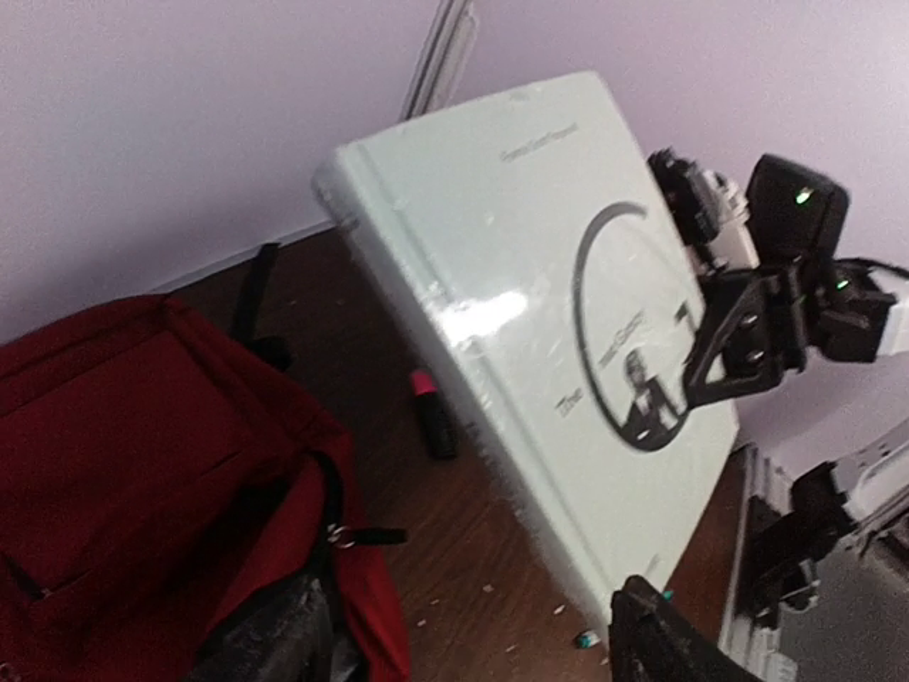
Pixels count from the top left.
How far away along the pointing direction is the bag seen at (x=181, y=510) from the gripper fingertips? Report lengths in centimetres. about 13.7cm
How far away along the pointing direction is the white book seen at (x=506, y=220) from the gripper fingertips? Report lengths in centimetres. about 8.3cm
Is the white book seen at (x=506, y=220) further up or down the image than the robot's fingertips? up
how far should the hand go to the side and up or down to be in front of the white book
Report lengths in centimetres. right 1.0cm; up 6.5cm
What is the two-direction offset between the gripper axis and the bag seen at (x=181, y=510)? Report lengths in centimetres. left 19.3cm; down 11.9cm
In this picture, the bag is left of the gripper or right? left
